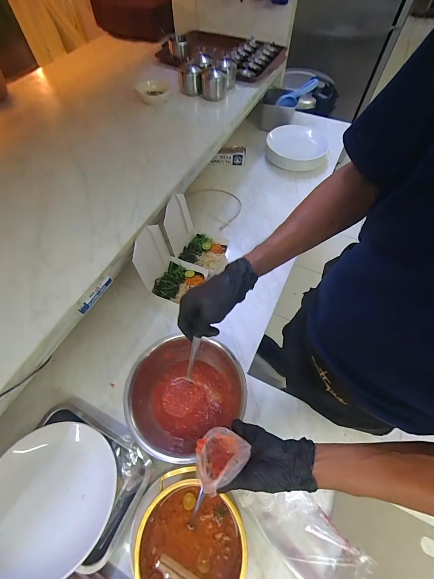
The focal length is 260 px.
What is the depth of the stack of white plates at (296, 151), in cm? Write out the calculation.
Edges: (265, 148), (328, 148)
True size: about 25.1 cm
Size in pixels = 328 - 265 = 63 px
Depth = focal length * true size / size in pixels = 260 * 25.1 / 63 = 103.6 cm
